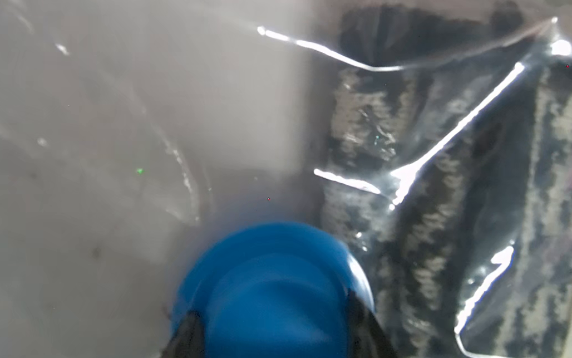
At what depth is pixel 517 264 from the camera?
113 mm

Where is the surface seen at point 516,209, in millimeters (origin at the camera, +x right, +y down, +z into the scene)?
(63, 7, 109)

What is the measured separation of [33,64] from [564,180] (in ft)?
0.45

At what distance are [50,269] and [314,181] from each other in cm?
6.8

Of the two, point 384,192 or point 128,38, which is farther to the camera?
point 384,192

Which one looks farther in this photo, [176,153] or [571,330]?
[571,330]

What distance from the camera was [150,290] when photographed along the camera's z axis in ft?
0.32

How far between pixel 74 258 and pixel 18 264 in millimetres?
11

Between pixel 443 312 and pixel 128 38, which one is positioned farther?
pixel 443 312

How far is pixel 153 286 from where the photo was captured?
0.325ft

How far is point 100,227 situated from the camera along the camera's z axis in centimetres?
9.0

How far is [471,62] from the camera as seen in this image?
0.10 m

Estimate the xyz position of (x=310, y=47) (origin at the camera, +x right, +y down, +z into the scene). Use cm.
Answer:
(0.7, -3.5, 10.1)

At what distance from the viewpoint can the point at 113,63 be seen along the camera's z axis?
0.08 meters

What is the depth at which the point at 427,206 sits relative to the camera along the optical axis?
0.354 ft

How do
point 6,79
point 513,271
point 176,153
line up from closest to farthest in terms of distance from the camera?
point 6,79 < point 176,153 < point 513,271

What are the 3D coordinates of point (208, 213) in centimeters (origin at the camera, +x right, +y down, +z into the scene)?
(-2.1, 0.8, 10.1)

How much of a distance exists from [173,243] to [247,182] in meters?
0.02

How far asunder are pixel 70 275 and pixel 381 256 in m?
0.08

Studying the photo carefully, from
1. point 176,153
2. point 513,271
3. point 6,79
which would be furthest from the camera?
point 513,271

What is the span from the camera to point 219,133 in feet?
0.32

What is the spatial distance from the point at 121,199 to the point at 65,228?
0.01 m

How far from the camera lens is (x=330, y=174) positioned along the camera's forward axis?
0.357 feet
